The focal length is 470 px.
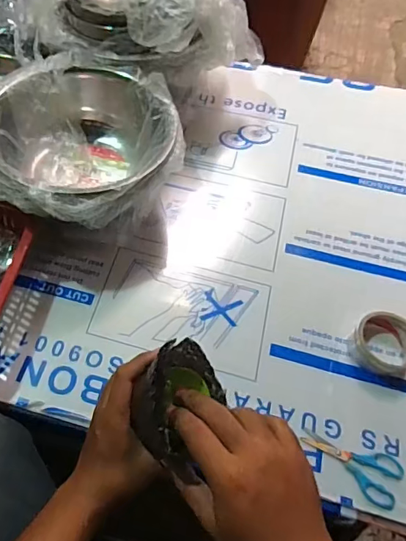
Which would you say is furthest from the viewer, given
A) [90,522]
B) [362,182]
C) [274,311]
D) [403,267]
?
[362,182]

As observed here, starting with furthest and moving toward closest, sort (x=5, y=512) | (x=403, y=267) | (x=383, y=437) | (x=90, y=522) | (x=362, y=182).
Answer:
1. (x=362, y=182)
2. (x=403, y=267)
3. (x=383, y=437)
4. (x=5, y=512)
5. (x=90, y=522)

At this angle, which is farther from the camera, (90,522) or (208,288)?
(208,288)

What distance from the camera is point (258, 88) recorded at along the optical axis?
0.962 m

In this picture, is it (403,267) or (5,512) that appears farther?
(403,267)

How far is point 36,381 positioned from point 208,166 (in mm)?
484

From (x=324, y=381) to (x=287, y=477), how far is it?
1.094 ft

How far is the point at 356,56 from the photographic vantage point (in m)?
1.796

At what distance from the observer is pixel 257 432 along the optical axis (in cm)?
36.3

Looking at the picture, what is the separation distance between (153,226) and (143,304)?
0.146 meters

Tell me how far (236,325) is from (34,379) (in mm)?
295

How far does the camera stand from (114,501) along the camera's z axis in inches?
15.99

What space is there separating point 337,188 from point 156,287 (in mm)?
376

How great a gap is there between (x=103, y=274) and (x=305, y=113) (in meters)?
0.522

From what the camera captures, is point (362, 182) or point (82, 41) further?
point (362, 182)

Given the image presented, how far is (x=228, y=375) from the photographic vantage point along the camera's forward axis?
646 millimetres

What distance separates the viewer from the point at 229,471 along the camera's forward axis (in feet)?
1.088

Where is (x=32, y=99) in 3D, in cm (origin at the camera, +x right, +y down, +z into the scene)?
(-27.2, -26.8, 71.0)

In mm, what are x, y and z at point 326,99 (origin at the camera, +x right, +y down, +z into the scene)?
(234, -333, 960)

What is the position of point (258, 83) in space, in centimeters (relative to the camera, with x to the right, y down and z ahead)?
(10.4, -37.5, 96.8)

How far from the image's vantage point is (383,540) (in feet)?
1.884

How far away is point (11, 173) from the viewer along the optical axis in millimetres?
592

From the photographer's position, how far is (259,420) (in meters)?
0.383
